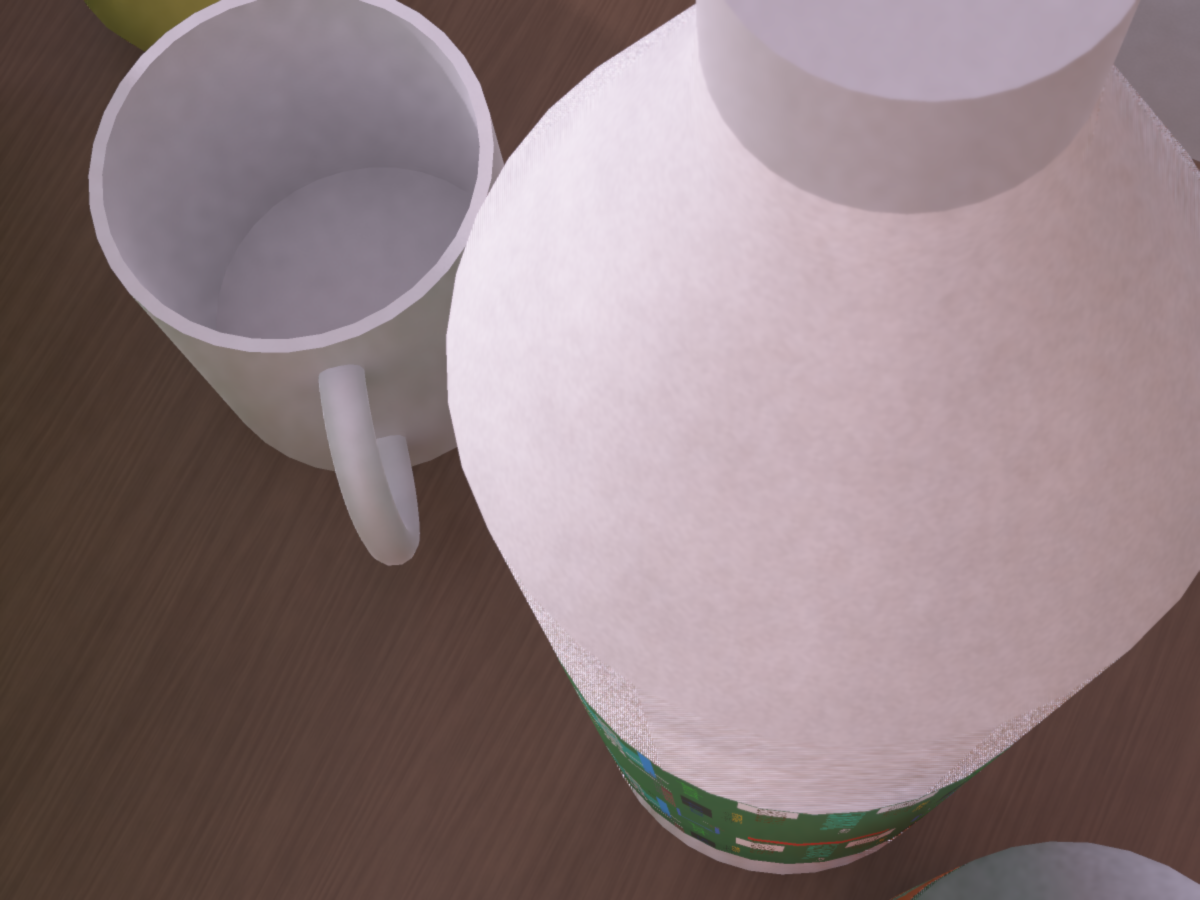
> Give the depth of the spot at pixel <432, 457> relative to the camera. In centimeters, please. Number only.
42.5
> Give the depth of the mug located at <305, 227> relative to the camera. In centimeters, please. Number only.
44.4
> Give the depth of the bottle located at <837, 400> relative to the camera. In centimeters, please. Number only.
13.5
> Give the depth of the spot at pixel <788, 462> relative to the camera. In centimeters, please. Number only.
14.2
> Give the depth of the spot at pixel <99, 758> relative to the camera. In centimeters, please. Number only.
40.9
> Give the depth of the spot at pixel <822, 149> relative to the camera. In centimeters, please. Number only.
11.1
> Tell me the distance from the camera to the spot at pixel <546, 871>. In centimeters, please. Number only.
39.3
> How far into the scene is the spot at pixel <357, 416>, counting from the camera (centimeters)? Number only.
34.9
